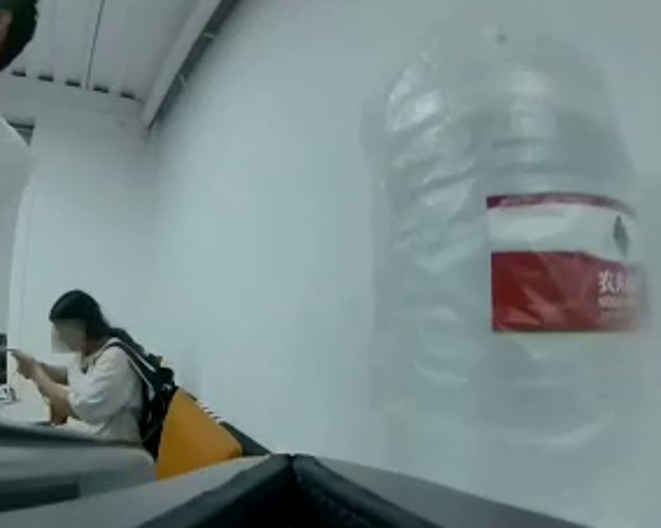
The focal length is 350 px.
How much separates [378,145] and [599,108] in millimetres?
210

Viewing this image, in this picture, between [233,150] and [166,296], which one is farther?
[166,296]

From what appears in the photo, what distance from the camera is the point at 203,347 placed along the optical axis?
1.416 meters

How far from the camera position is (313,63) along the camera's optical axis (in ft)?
3.332

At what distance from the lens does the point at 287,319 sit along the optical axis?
960 mm

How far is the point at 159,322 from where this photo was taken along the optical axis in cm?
199.4

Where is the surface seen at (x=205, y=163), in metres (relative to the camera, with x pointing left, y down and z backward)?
(0.609, -0.501, -1.638)

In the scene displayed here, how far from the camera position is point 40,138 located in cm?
223.8

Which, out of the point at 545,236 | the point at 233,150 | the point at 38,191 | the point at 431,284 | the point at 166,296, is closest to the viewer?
the point at 545,236

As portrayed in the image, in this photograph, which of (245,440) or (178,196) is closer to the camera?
(245,440)

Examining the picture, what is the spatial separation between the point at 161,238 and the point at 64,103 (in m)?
1.679

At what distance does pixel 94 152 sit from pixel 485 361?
319.6cm

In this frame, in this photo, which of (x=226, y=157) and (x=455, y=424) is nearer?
(x=455, y=424)

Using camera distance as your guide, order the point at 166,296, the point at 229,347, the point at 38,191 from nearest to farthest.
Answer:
the point at 229,347 → the point at 166,296 → the point at 38,191

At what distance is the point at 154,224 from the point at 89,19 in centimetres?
150.6

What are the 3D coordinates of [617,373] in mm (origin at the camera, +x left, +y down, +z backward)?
(-211, 77, -213)

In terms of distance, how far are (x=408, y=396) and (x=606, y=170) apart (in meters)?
0.245

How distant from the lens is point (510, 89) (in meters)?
0.255

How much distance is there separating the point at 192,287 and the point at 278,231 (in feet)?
2.548

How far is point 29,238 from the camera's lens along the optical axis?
2103mm

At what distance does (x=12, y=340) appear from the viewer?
1940 millimetres

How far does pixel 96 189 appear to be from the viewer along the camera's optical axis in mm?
2435

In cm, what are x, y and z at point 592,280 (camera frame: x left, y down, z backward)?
(-18.4, 1.0, -21.9)
